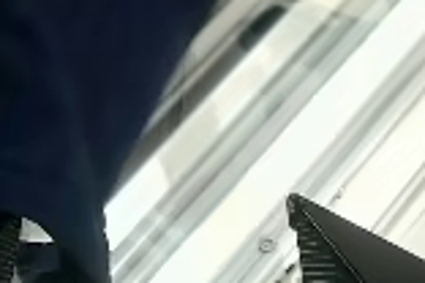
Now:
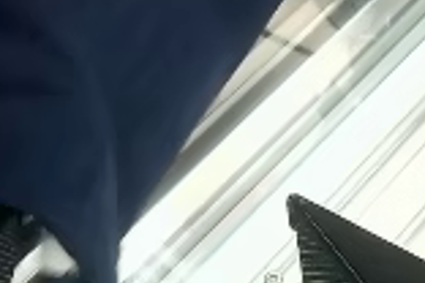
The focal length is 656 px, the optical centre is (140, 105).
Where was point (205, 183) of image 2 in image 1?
[188, 147]
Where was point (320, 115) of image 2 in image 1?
[307, 69]
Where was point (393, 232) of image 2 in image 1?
[396, 184]
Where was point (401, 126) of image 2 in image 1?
[398, 74]
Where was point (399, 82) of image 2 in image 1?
[392, 28]
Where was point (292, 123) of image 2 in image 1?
[278, 78]
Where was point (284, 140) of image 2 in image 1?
[271, 96]
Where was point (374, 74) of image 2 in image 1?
[365, 21]
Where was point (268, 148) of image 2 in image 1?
[254, 105]
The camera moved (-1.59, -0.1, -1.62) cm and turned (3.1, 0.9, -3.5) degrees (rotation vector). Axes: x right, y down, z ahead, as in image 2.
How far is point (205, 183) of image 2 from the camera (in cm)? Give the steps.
Match in image 1: (188, 147)
Lens distortion: small
With the camera's turn undone = (188, 147) rotated by (-3.1, -0.9, 3.5) degrees = (174, 185)
Disparity in x = 174 - 205 = -31 px
Pixels from centre = 174 - 140 = 34 px
Depth = (focal length * move right - pixels from centre * move ahead) / disparity = (656 * (-1.59) - 34 * (-1.62)) / (-31) = (-1043.04 - (-55.08)) / (-31) = -987.96 / (-31) = 31.9 cm
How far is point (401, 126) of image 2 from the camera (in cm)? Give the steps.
Match in image 1: (398, 74)
Lens distortion: small
With the camera's turn undone = (398, 74) rotated by (-3.1, -0.9, 3.5) degrees = (386, 125)
Disparity in x = 386 - 401 = -15 px
Pixels from centre = 386 - 140 = 246 px
Depth = (focal length * move right - pixels from centre * move ahead) / disparity = (656 * (-1.59) - 246 * (-1.62)) / (-15) = (-1043.04 - (-398.52)) / (-15) = -644.52 / (-15) = 43.0 cm
